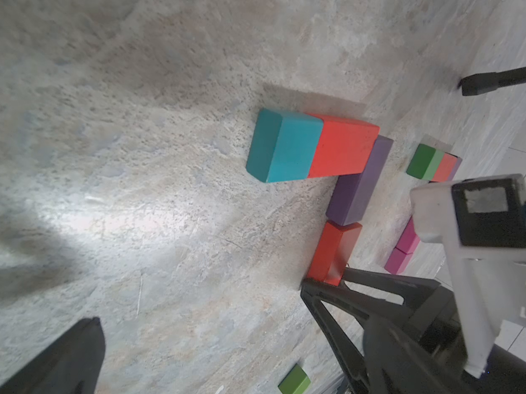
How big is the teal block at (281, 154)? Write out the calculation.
Actual size ≈ 3.0 cm
Edge pixels: (275, 181), (292, 112)
Size in pixels = √((292 - 275)² + (181 - 112)²) = 71 px
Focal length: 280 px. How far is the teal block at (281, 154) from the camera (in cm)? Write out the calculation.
Distance from the camera = focal length × actual size / size in pixels = 280 × 3.0 / 71 = 11.8 cm
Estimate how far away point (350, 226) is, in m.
0.212
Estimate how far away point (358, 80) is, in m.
0.164
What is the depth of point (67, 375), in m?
0.074
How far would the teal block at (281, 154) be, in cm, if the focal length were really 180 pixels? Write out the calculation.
Distance from the camera = focal length × actual size / size in pixels = 180 × 3.0 / 71 = 7.6 cm
